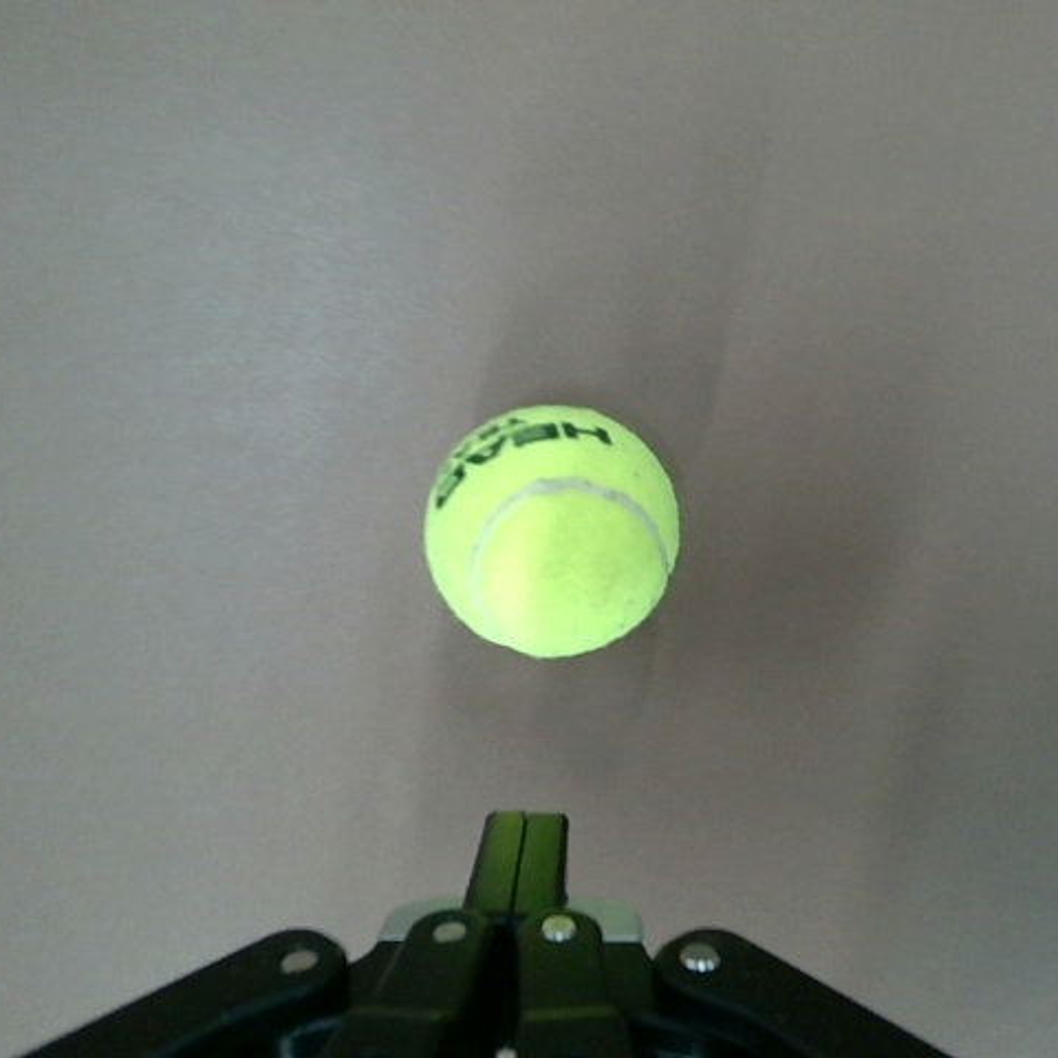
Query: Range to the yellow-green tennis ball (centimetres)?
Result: 20.4 centimeters
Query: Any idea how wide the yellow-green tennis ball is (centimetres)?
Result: 6.5 centimeters
